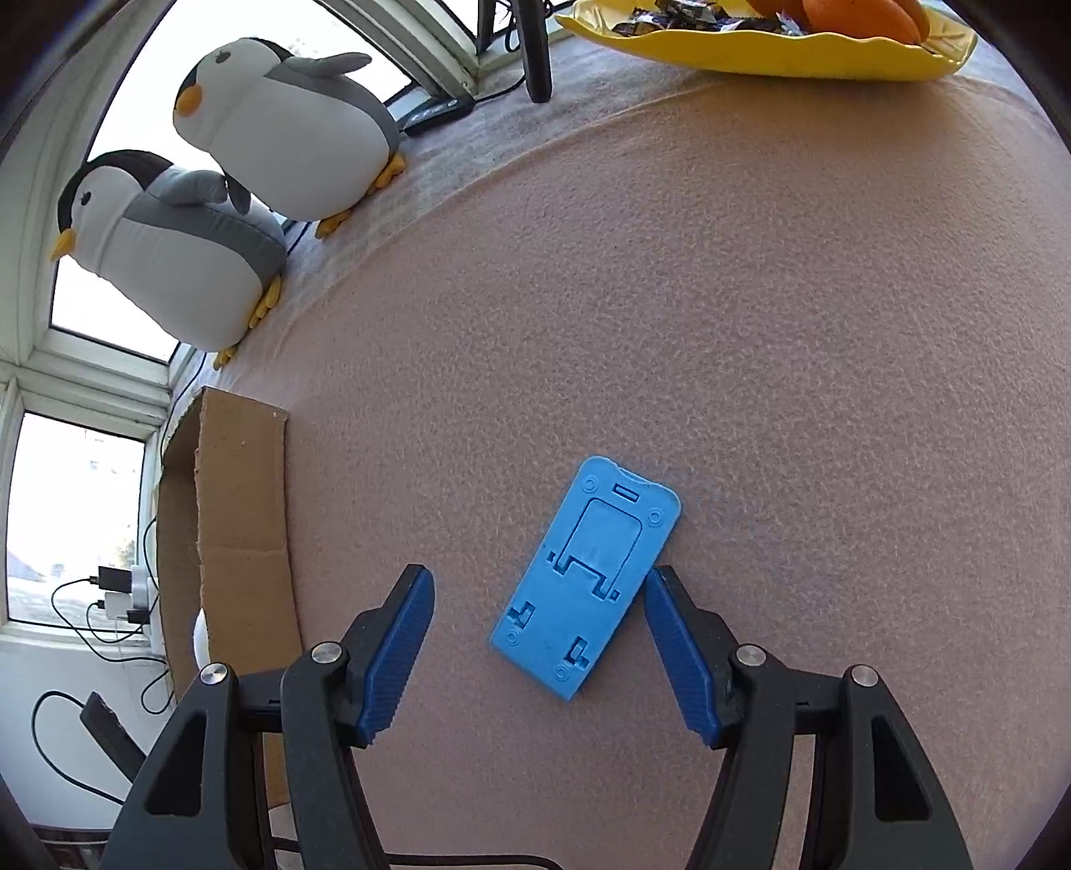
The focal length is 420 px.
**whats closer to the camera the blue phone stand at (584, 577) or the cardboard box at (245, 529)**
the blue phone stand

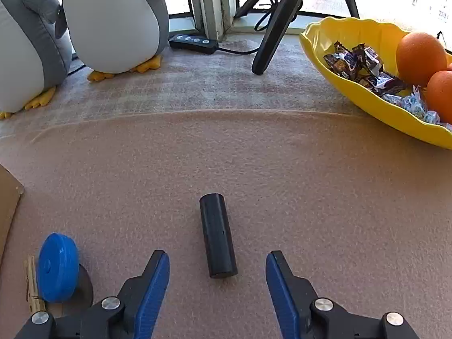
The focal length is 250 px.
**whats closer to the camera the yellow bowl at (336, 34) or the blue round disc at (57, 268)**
the blue round disc

